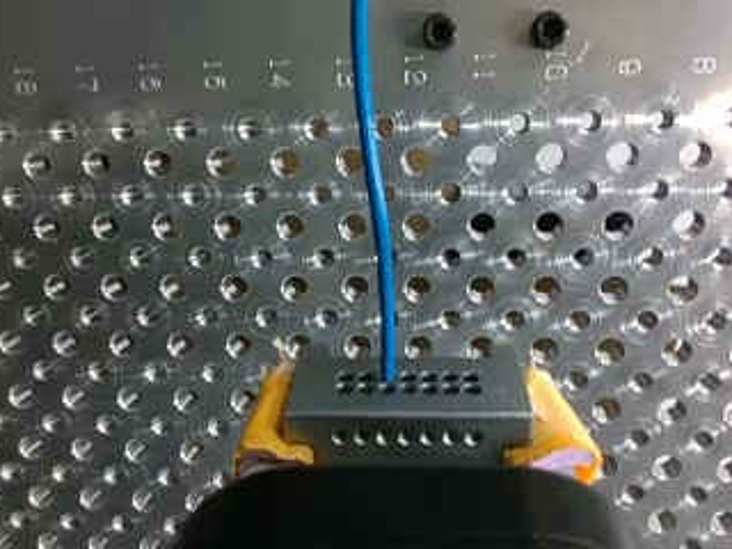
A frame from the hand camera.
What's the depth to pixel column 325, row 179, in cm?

21.3

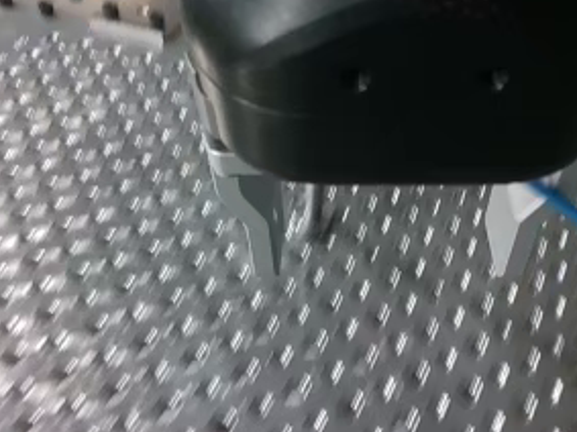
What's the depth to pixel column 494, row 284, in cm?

25.9

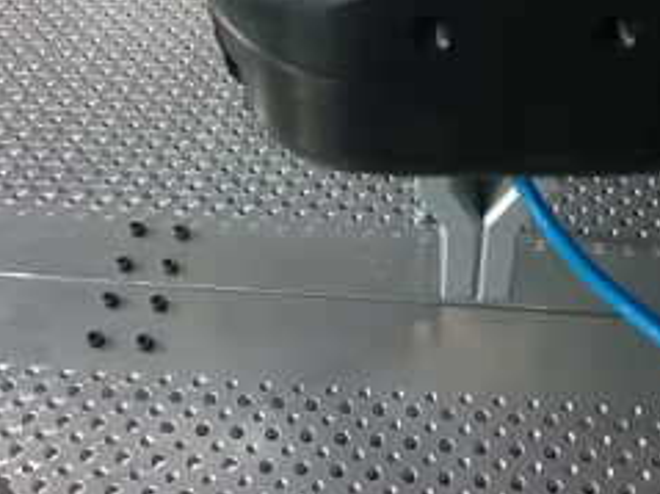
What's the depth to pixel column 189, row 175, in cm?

62.7

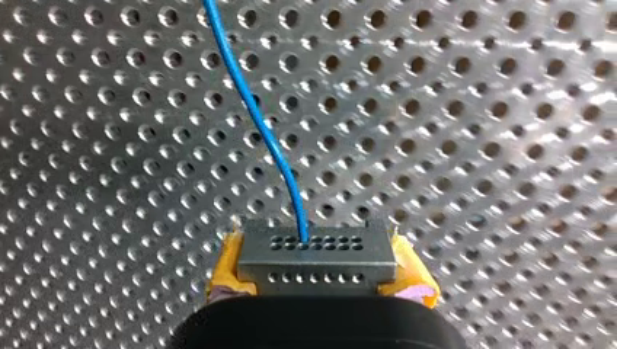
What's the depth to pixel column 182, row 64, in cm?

22.3

